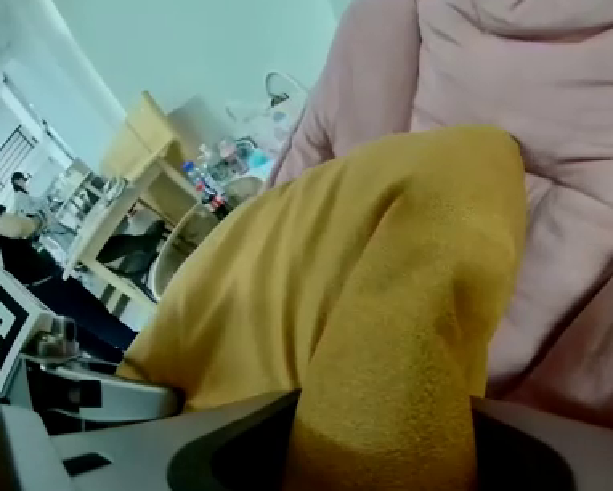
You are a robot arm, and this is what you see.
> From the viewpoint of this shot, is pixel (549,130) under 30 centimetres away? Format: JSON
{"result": true}
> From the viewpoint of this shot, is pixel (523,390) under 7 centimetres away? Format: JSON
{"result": false}
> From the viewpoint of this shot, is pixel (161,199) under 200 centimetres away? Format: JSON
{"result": true}
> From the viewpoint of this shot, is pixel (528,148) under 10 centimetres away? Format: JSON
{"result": false}
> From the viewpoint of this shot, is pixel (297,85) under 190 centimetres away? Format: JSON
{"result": true}
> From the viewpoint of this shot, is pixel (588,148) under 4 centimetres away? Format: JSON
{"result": false}
